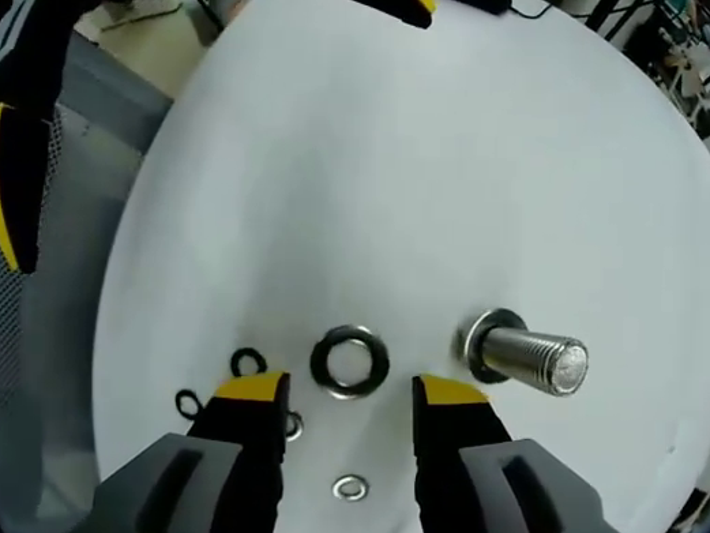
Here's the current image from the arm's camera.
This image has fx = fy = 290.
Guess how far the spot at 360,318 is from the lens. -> 134 mm.
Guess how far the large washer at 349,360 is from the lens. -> 132 mm.
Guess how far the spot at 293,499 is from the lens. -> 122 mm.
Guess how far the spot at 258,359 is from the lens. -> 131 mm.
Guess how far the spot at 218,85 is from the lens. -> 150 mm.
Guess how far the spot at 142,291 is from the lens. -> 134 mm.
